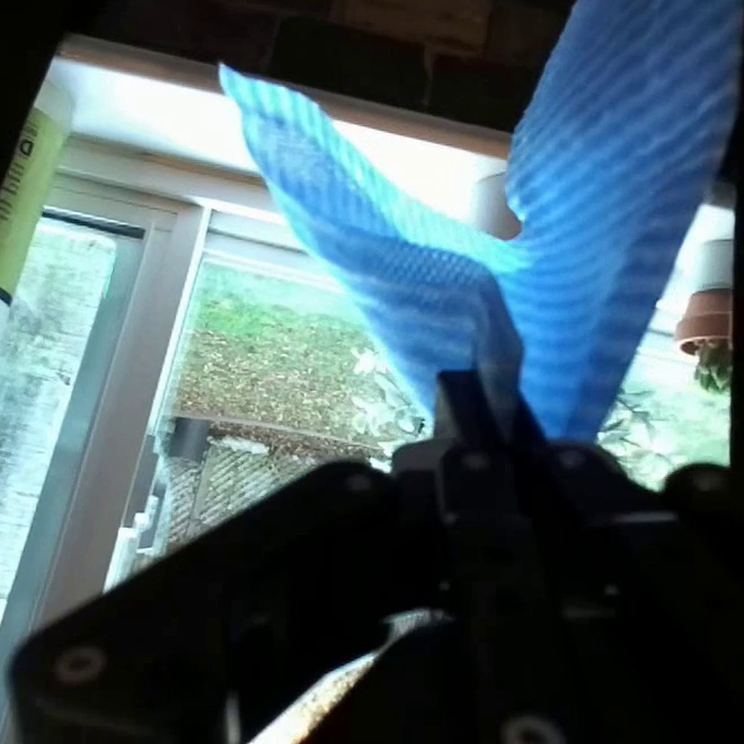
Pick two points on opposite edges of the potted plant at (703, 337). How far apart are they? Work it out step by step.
True size ≈ 9.1 cm
Opposite edges: (703, 244), (703, 389)
Size in the image = 389 - 244 = 145 px
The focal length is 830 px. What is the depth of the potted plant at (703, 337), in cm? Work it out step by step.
Distance from the camera = focal length · true size / size in the image = 830 · 9.1 / 145 = 52.1 cm
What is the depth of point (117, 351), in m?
0.534
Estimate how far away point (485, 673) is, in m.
0.075
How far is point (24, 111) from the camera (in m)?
0.454
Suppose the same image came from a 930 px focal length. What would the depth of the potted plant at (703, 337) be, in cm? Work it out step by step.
Distance from the camera = focal length · true size / size in the image = 930 · 9.1 / 145 = 58.4 cm
